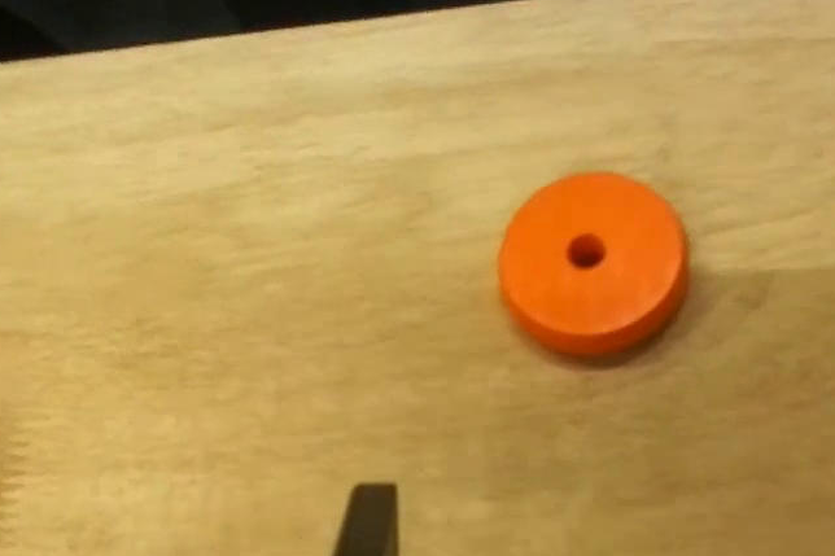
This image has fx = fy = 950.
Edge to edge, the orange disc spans 37 millimeters.
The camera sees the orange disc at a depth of 183 millimeters.
